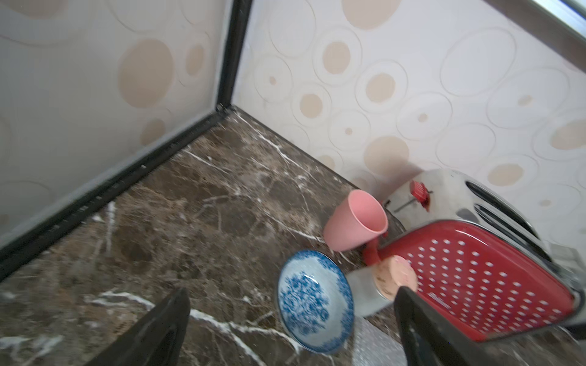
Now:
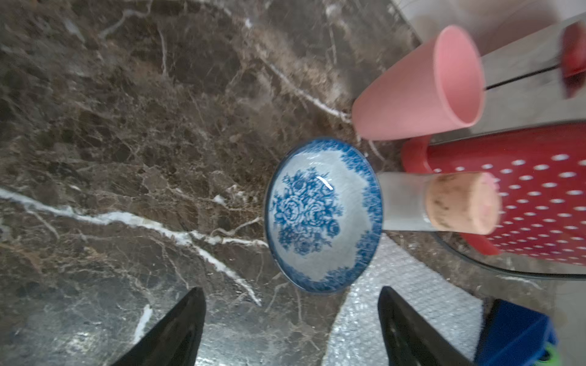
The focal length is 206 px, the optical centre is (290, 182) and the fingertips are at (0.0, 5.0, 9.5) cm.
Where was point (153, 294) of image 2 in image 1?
out of view
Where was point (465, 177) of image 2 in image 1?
[387, 259]
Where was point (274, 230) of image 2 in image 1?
[283, 315]
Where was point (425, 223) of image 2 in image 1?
[381, 298]
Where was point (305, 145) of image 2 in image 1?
[295, 254]
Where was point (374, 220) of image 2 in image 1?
[348, 300]
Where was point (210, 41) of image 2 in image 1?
[241, 211]
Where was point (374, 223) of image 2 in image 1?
[348, 302]
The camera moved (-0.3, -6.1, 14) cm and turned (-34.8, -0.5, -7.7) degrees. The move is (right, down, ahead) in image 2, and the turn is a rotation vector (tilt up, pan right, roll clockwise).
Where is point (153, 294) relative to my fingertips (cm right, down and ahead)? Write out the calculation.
Match in image 1: out of view, so can't triangulate
Depth by eye ≈ 15.6 cm
Right of the camera ≈ -10.4 cm
Down from the camera ≈ 7.9 cm
From the fingertips = (right, down, depth) − fingertips = (-10.4, 7.9, 15.6) − (0.0, 5.0, 9.5) = (-10.4, 2.9, 6.1) cm
Is that point where the fingertips would close? no
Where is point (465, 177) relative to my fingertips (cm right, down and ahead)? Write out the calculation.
Match in image 1: (387, 259)
Lens distortion: small
Without the rotation = (387, 259) rotated by (34.8, 0.5, 7.7) degrees = (382, 142)
Shift in x = 382 − 465 = -83 px
Pixels from centre = 382 − 290 = 92 px
Depth = (focal length × move right − pixels from centre × move ahead) / shift = (206 × (-0.3) − 92 × 14) / (-83) = (-61.8 − 1288) / (-83) = -1349.8 / (-83) = 16.3 cm
Right of the camera = (x − centre x) × depth / focal length = (465 − 290) × 16.3 / 206 = 13.8 cm
Down from the camera = (y − centre y) × depth / focal length = (177 − 182) × 16.3 / 206 = -0.4 cm
From the fingertips = (right, down, depth) − fingertips = (13.8, -0.4, 16.3) − (0.0, 5.0, 9.5) = (13.8, -5.4, 6.8) cm
Is that point where the fingertips would close? no
